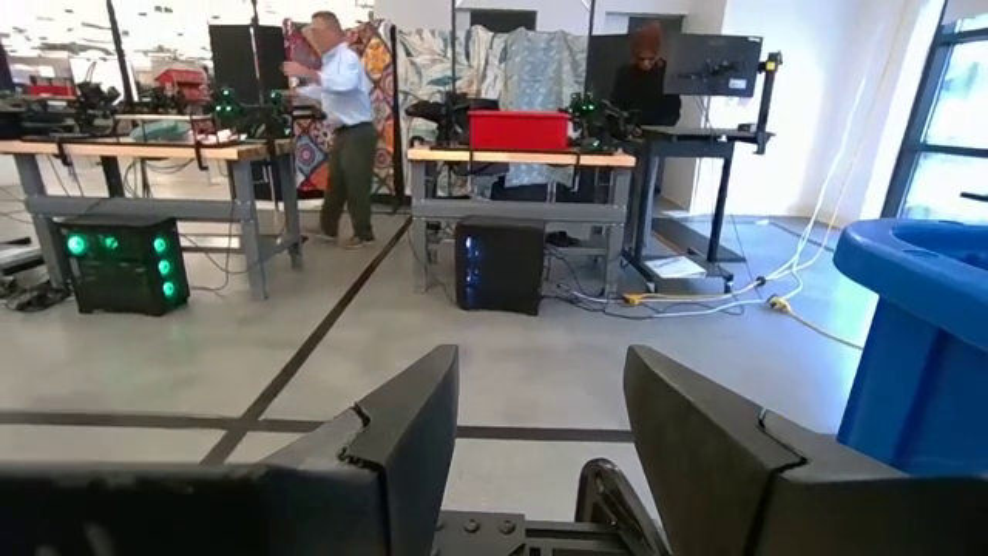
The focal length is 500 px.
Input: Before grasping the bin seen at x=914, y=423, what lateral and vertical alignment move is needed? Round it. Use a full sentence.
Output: The planar move that aligns the end effector with the bin seen at x=914, y=423 is 17 cm to the right and 7 cm down.
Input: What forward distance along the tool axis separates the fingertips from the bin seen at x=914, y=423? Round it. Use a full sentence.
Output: The approach depth from the fingertips to the bin seen at x=914, y=423 is about 8 cm.
